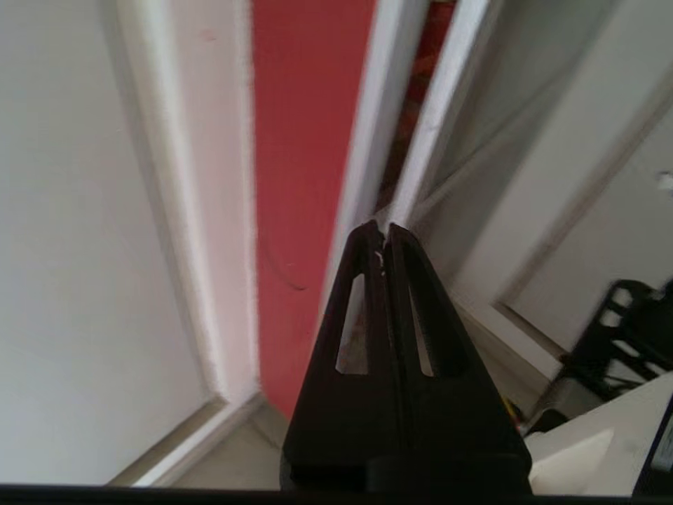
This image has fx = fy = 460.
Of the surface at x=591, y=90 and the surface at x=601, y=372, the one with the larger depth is the surface at x=591, y=90.
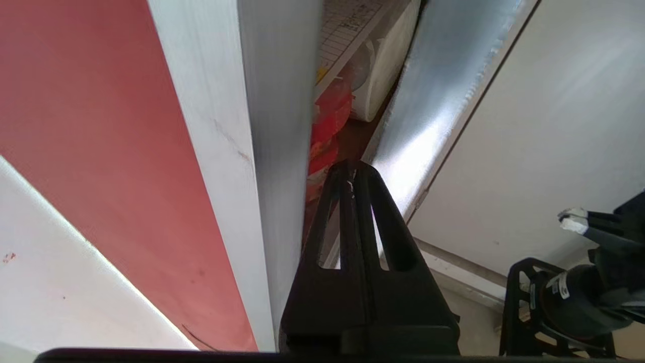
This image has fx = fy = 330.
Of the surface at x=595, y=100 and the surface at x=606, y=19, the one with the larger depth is the surface at x=595, y=100.
